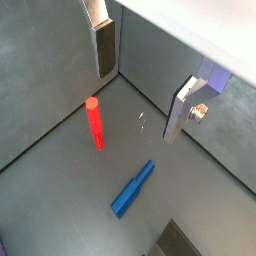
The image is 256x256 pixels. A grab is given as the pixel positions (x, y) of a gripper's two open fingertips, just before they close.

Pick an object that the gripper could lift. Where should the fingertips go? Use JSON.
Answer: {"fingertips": [[83, 122], [106, 115]]}

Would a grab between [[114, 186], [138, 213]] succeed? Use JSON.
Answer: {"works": true}

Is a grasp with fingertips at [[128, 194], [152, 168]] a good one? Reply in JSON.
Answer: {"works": false, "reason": "too_narrow"}

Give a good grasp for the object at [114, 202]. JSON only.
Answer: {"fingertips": [[126, 178], [143, 199]]}

